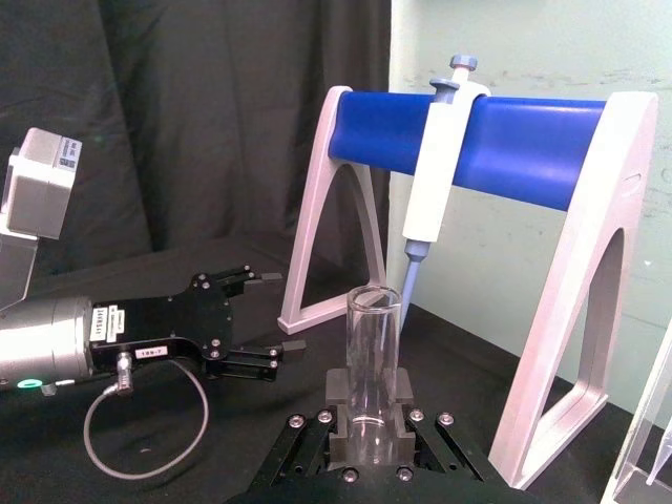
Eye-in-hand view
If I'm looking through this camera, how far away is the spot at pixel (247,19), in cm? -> about 65.4 centimeters
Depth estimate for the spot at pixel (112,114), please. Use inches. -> about 23.5 inches
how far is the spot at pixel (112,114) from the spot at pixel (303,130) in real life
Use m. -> about 0.314 meters
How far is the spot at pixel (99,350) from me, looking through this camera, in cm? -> about 27.9 centimeters
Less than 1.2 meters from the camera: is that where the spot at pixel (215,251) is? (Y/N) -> Y
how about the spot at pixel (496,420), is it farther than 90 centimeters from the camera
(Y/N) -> N
